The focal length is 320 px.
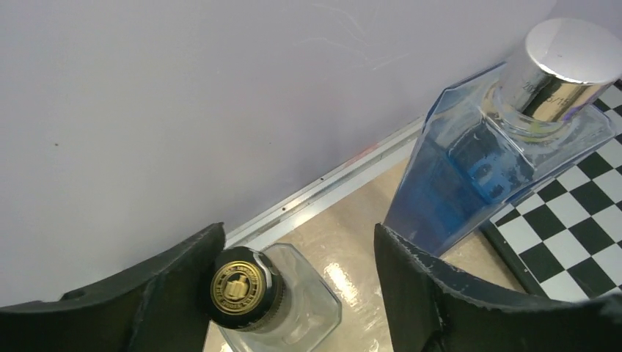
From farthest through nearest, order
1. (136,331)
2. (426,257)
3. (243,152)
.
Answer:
(243,152)
(426,257)
(136,331)

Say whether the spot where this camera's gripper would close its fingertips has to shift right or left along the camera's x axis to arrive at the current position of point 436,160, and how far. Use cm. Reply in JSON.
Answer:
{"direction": "right", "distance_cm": 7.4}

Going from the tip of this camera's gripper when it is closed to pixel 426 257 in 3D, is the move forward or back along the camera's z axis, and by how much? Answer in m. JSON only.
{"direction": "back", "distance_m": 0.047}

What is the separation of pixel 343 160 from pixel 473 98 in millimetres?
342

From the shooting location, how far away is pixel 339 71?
0.329 m

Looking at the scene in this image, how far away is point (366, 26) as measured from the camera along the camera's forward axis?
30.1cm

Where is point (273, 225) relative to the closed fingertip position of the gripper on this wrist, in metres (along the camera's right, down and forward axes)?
(-0.049, 0.039, 0.281)

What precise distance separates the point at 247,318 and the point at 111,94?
7.27 inches

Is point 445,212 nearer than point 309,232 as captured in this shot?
Yes

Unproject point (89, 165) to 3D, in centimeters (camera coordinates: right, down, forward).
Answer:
(-17.7, -1.1, 24.5)

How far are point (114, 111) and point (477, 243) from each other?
0.398 meters

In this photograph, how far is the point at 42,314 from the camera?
0.164ft

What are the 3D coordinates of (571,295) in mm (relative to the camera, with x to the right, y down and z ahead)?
(273, 124, 332)

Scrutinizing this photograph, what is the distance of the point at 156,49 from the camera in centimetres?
20.6

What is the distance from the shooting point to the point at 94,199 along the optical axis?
0.896 feet

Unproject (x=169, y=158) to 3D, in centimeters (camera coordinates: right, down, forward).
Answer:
(-13.4, -1.9, 28.6)

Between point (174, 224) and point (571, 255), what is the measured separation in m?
0.456

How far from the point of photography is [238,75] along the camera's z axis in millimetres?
260

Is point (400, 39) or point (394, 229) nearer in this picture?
point (394, 229)

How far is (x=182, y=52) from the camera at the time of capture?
21.8 centimetres

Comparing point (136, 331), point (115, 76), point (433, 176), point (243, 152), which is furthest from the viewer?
point (243, 152)

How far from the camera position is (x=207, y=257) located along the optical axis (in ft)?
0.397

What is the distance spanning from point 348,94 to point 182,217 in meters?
0.242

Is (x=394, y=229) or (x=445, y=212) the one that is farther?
(x=394, y=229)

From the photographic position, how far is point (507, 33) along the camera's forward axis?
0.475 metres

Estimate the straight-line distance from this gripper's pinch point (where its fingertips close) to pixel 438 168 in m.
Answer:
0.085

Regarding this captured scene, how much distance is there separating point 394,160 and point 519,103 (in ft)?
1.074
